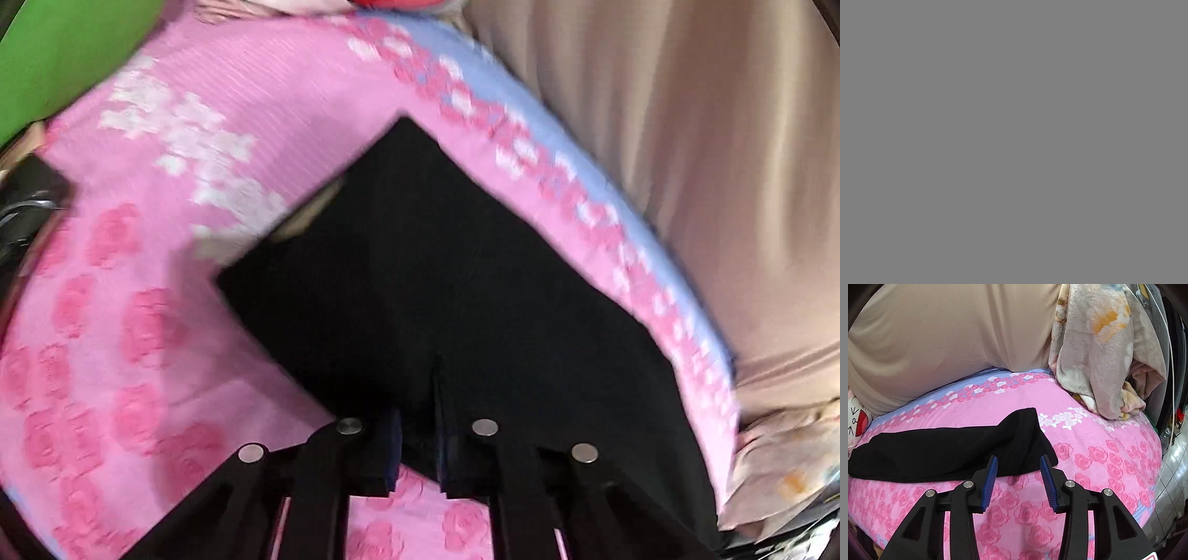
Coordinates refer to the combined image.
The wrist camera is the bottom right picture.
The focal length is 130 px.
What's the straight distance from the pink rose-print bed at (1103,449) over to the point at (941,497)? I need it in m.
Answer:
0.258m
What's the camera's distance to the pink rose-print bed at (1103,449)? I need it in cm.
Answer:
21.3cm
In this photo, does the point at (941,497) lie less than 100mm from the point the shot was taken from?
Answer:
yes
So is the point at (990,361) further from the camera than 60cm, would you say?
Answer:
no
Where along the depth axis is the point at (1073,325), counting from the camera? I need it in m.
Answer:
0.278m
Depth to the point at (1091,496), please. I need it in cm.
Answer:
6.9cm
